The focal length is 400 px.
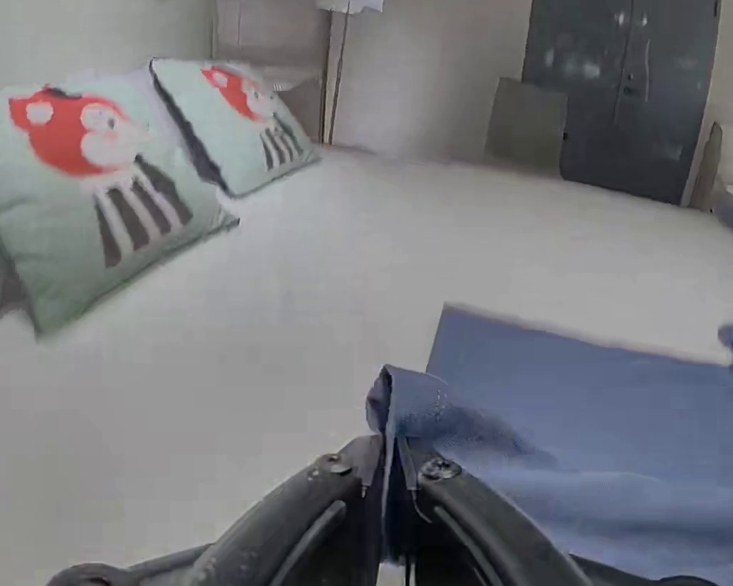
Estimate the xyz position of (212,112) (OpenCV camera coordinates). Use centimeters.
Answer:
(-36.6, -41.4, 84.1)

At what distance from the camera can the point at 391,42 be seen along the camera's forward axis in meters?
2.423

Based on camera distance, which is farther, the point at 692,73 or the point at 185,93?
the point at 692,73

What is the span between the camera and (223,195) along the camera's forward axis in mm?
859

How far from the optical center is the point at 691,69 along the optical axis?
193.9cm

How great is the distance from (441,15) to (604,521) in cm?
289.2

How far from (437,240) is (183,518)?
59.5 cm

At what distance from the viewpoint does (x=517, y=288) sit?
0.583 metres

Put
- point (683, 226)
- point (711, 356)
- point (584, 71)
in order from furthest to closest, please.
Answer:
point (584, 71) → point (683, 226) → point (711, 356)

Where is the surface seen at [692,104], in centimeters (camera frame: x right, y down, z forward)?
(234.1, -135.8, 206.2)

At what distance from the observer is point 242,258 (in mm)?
617

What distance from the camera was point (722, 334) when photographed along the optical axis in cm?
47.6

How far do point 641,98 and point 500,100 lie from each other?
1397 mm

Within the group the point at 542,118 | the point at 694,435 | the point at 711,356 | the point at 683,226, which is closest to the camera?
the point at 694,435

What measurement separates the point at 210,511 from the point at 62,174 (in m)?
0.475

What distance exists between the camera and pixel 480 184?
1.083m

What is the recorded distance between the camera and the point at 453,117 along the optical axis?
260.2 cm

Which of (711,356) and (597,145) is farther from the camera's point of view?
(597,145)

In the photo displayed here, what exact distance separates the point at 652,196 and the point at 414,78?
6.559 ft

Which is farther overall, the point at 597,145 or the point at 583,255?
the point at 597,145

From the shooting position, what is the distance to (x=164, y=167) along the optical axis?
590 millimetres

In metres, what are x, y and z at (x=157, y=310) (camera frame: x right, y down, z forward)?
(-0.271, 0.024, 0.483)

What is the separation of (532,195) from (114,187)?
988mm
